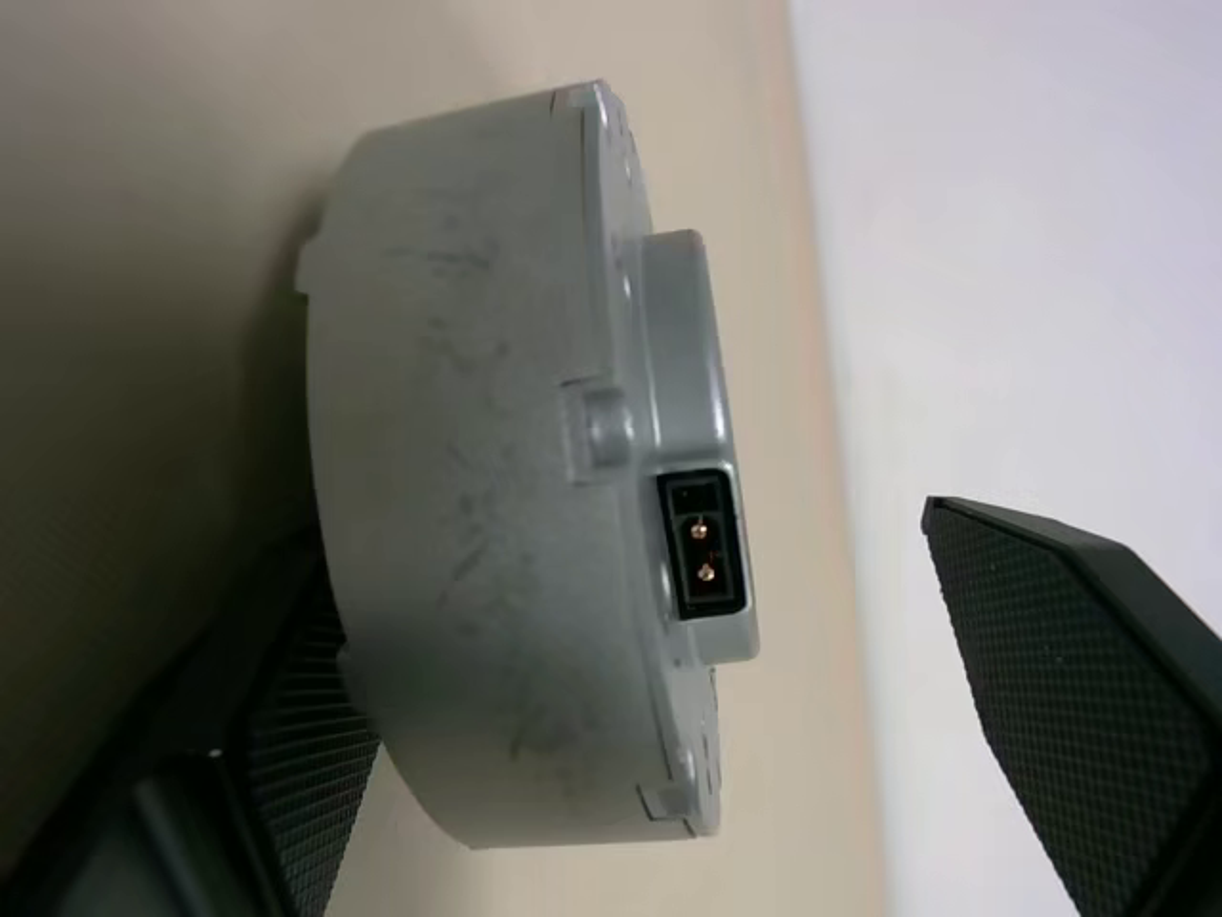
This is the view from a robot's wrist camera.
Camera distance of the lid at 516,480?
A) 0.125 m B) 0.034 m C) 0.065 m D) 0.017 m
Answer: C
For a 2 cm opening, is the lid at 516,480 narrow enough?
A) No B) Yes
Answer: A
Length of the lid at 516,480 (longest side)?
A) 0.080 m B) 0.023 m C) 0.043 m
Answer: A
